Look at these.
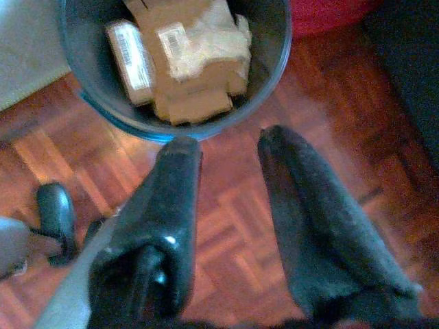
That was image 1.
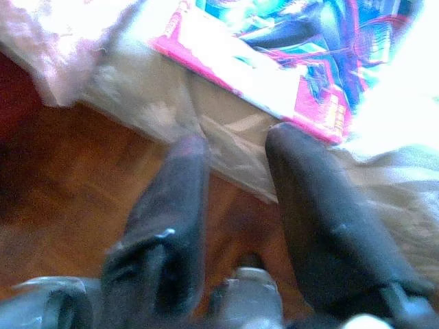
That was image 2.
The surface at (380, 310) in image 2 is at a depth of 58 mm.
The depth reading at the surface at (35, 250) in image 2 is 843 mm.
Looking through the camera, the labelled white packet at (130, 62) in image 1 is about 438 mm away.
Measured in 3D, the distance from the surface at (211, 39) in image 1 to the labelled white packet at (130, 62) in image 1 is 139 mm.
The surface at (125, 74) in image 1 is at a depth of 436 mm.
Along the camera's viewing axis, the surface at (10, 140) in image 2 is 861 mm out.
